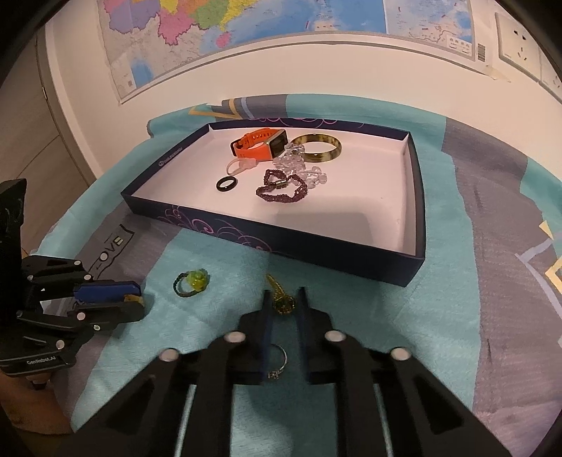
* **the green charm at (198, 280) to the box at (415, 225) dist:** 156 mm.
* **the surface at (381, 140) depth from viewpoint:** 217 mm.
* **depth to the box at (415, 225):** 131 mm.
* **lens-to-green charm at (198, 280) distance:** 139 mm.
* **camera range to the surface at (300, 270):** 142 mm.
